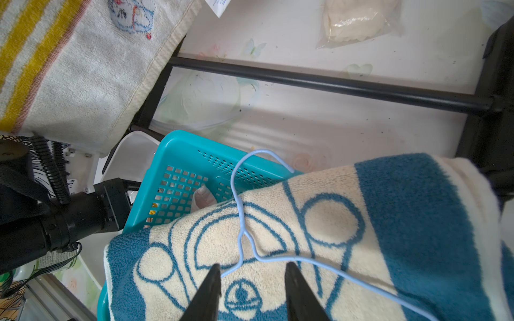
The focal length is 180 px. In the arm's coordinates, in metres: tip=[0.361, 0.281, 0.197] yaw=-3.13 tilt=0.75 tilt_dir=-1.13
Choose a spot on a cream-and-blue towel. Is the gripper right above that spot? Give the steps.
Cream-and-blue towel: pixel (333, 217)
Going straight down, the gripper lands at: (284, 244)
Error right in the picture ≈ 0.042 m
Error up in the picture ≈ 0.025 m
Picture right, in the arm's axes = (cos(yaw), sin(yaw)) = (cos(-3.13), sin(-3.13)) = (-1.000, -0.012)
Picture up, in the arm's axes = (-sin(yaw), cos(yaw)) = (0.012, -1.000)
Move = error right × picture right + error up × picture up = 0.042 × (-1.000, -0.012) + 0.025 × (0.012, -1.000) = (-0.042, -0.026) m
Goal = tip + move = (0.361, 0.281) + (-0.042, -0.026) = (0.319, 0.255) m
Distance to move = √((-0.042)² + (-0.026)²) = 0.049 m
Lined up (within 0.02 m)? 0.049 ≥ 0.02, so no
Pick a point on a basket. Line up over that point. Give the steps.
Basket: pixel (178, 144)
Going straight down, the gripper lands at: (284, 244)
Error right in the picture ≈ -0.145 m
Error up in the picture ≈ 0.110 m
Picture right, in the arm's axes = (cos(yaw), sin(yaw)) = (cos(-3.13), sin(-3.13)) = (-1.000, -0.012)
Picture up, in the arm's axes = (-sin(yaw), cos(yaw)) = (0.012, -1.000)
Move = error right × picture right + error up × picture up = -0.145 × (-1.000, -0.012) + 0.110 × (0.012, -1.000) = (0.146, -0.108) m
Goal = tip + move = (0.361, 0.281) + (0.146, -0.108) = (0.507, 0.173) m
Distance to move = √(0.146² + (-0.108)²) = 0.182 m
Already lined up (within 0.02 m)? 0.182 ≥ 0.02, so no
